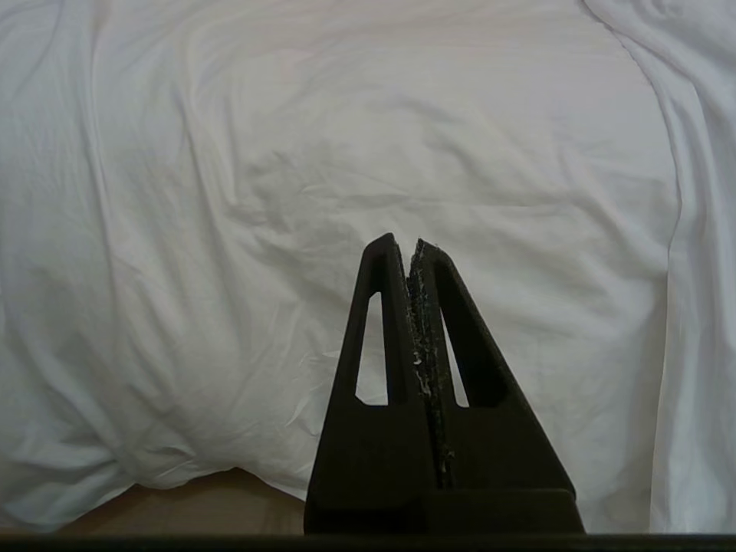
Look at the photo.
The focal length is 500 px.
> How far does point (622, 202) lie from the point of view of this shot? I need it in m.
0.363 meters.
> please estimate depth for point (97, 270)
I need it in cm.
40.6 centimeters.
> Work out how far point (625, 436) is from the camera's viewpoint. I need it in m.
0.403 meters.
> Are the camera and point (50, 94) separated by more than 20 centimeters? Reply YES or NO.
YES.
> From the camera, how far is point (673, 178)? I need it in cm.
36.2 centimeters.
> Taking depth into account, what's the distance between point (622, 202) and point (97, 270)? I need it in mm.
417 millimeters.
